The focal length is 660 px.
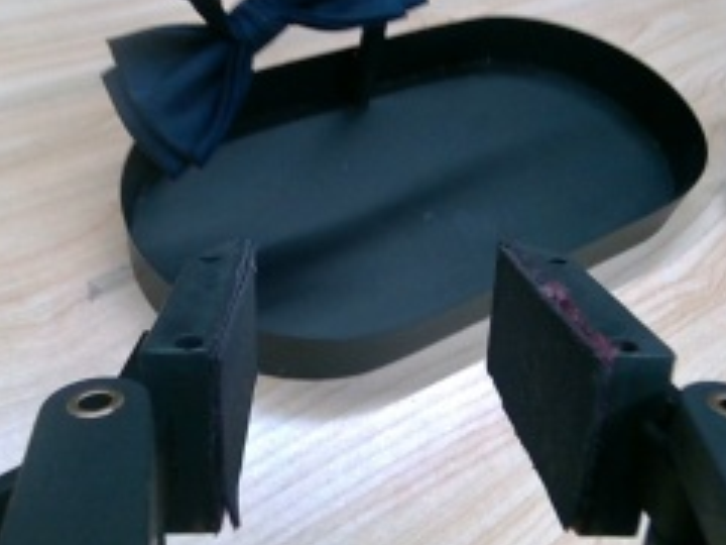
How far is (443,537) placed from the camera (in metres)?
0.222

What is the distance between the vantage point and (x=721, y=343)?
0.974ft

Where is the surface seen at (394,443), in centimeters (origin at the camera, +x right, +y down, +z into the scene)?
(1.1, 6.1, 23.9)

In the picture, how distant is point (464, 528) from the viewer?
225 mm

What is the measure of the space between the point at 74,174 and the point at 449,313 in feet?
0.592

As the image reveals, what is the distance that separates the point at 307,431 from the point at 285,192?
0.383 feet

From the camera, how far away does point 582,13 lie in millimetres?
464

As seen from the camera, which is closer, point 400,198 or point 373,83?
point 400,198

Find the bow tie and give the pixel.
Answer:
[261,22]

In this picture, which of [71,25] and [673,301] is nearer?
[673,301]

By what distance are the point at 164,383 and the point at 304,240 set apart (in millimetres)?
216

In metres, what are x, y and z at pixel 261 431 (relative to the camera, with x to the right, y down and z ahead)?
(-0.036, 0.056, 0.232)

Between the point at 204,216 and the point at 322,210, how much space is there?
53 millimetres

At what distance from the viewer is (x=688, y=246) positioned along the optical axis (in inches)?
13.10

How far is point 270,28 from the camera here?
219mm

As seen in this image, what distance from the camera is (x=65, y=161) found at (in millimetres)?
293

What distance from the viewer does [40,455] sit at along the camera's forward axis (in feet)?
0.194

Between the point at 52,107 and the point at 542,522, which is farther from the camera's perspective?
the point at 52,107
